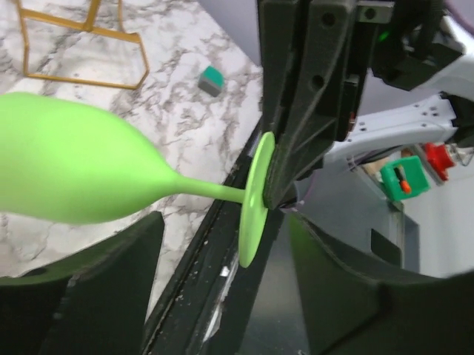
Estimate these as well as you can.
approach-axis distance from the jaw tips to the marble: 0.32 m
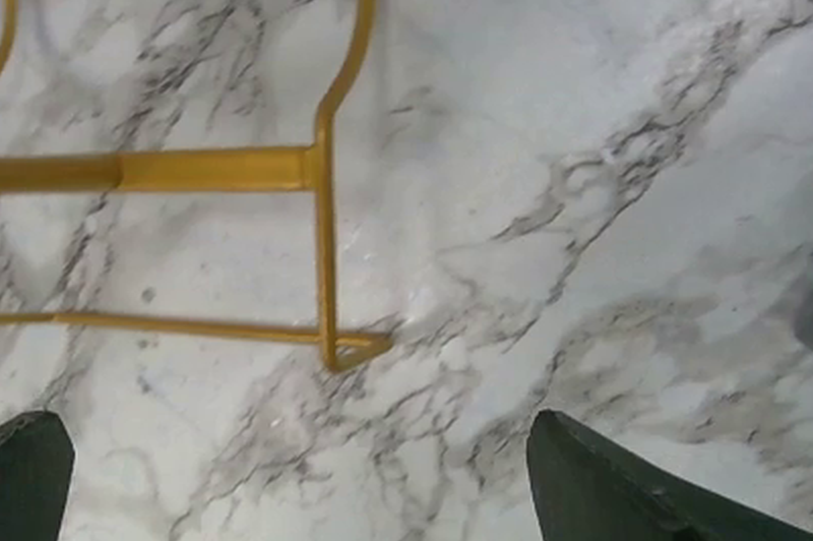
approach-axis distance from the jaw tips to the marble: 0.11 m
